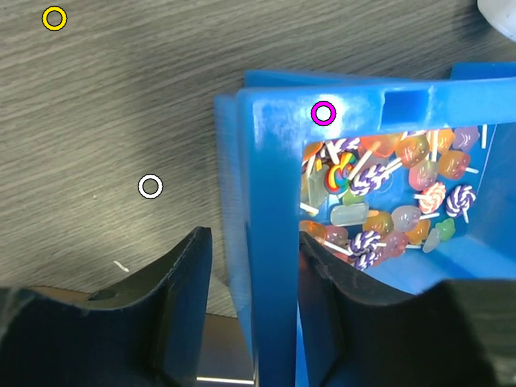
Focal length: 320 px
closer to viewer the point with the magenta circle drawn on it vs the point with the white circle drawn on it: the point with the magenta circle drawn on it
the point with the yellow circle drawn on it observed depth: 13 centimetres
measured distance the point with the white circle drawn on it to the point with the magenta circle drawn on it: 12 centimetres
